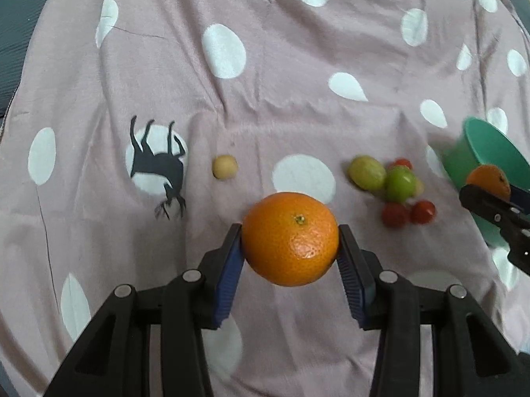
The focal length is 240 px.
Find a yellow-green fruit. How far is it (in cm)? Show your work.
Position in the image: (365, 170)
Edge pixels: (350, 163), (384, 183)
Span in pixels = √((384 - 350)² + (183 - 163)²) = 39 px
Actual span ≈ 4.3 cm
Distance from the camera = focal length × actual span / span in pixels = 240 × 4.3 / 39 = 26.5 cm
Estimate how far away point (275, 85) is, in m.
0.292
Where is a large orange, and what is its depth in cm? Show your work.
Position in the image: (289, 231)
Edge pixels: (241, 239), (338, 239)
Span in pixels = 338 - 241 = 97 px
Actual span ≈ 4.2 cm
Distance from the camera = focal length × actual span / span in pixels = 240 × 4.2 / 97 = 10.4 cm
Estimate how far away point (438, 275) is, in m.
0.190
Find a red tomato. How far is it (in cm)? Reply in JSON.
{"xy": [422, 213], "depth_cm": 23.3}
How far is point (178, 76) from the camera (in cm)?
23.0
